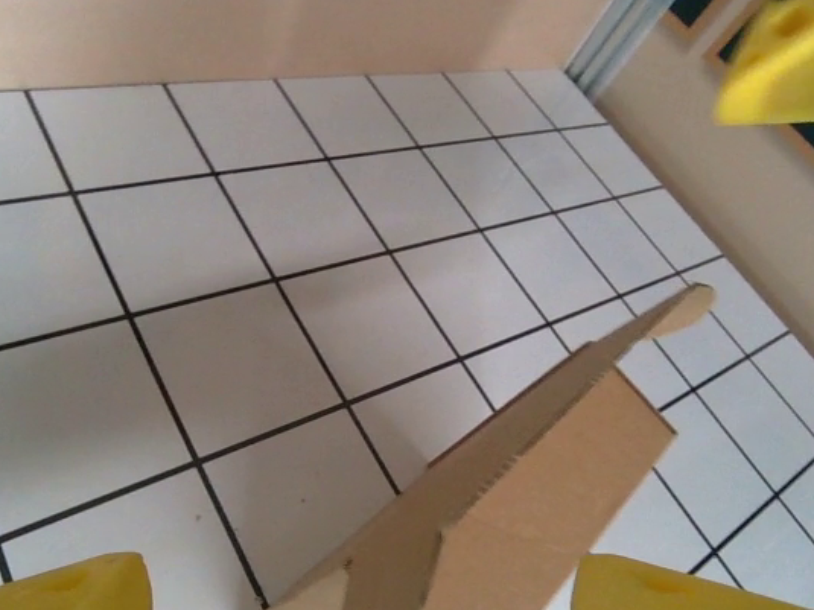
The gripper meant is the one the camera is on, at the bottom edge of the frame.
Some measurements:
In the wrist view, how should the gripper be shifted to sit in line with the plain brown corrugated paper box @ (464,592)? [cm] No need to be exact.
3 right, 7 down
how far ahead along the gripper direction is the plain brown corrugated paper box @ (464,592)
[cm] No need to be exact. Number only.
6
